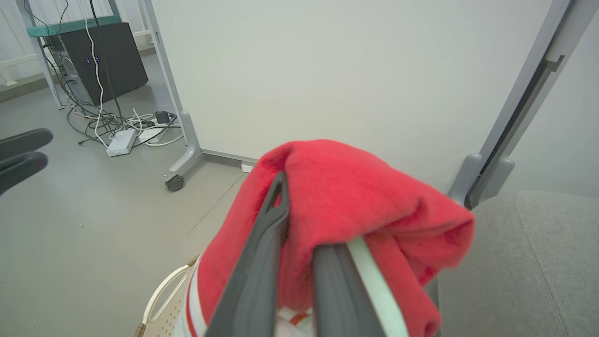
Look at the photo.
Along the viewing direction, how far away is the surface at <420, 80>? 55.3 cm
Along the viewing direction, how far away is the surface at <204, 113>? 83.4 cm
Along the viewing direction, how far away is the surface at <171, 21>? 66.5 cm
Along the viewing direction, how far away is the surface at <190, 45>? 69.2 cm
Along the viewing direction, how far away is the surface at <497, 60>? 47.8 cm
Along the viewing direction, how far away is the surface at <438, 104>? 56.9 cm
